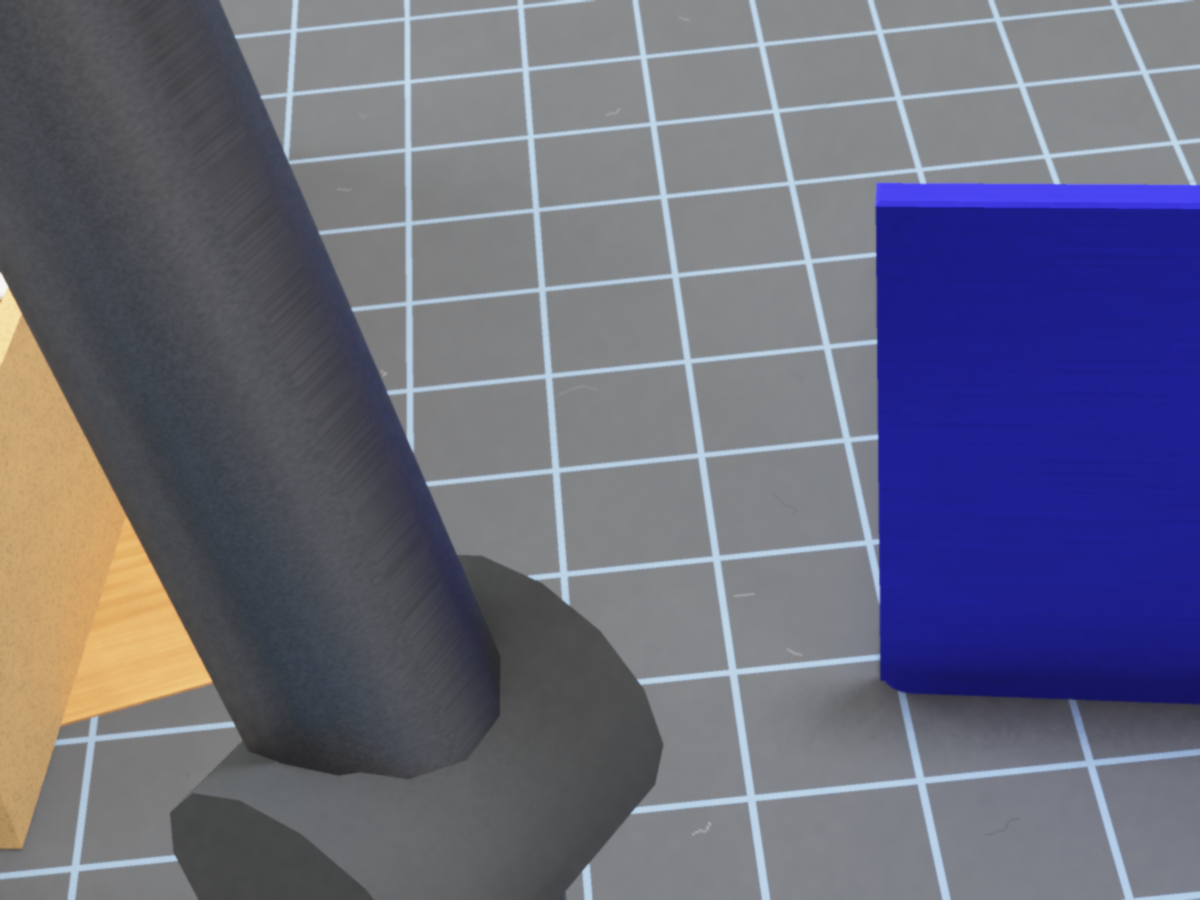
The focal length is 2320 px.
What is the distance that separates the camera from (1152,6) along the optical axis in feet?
3.373

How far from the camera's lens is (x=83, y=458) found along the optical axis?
2.591 feet

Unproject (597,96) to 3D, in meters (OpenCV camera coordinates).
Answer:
(-0.001, -0.154, 1.011)

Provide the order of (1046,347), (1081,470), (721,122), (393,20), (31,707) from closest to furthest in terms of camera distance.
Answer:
(1046,347)
(1081,470)
(31,707)
(721,122)
(393,20)

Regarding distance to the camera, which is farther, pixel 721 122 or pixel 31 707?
pixel 721 122

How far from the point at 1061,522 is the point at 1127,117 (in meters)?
0.355

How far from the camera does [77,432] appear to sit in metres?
0.784

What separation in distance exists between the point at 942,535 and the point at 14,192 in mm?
360

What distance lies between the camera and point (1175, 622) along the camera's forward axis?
696mm

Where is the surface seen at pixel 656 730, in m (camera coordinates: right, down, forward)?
(0.012, 0.059, 0.485)

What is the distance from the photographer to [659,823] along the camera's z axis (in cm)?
71.5

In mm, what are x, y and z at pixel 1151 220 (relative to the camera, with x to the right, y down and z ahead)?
(134, -56, 563)

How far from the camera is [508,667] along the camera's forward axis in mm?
465

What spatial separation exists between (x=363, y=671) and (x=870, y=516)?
0.399m

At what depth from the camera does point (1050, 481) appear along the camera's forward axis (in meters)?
0.649

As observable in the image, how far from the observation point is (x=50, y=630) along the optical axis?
755mm

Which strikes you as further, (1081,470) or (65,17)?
(1081,470)

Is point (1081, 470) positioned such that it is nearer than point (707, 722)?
Yes

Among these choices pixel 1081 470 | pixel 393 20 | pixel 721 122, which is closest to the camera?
pixel 1081 470

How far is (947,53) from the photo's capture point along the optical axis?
1014mm

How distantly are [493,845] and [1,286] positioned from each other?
43.5 cm

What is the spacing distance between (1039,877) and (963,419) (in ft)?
0.493

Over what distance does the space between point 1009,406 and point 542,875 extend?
225mm
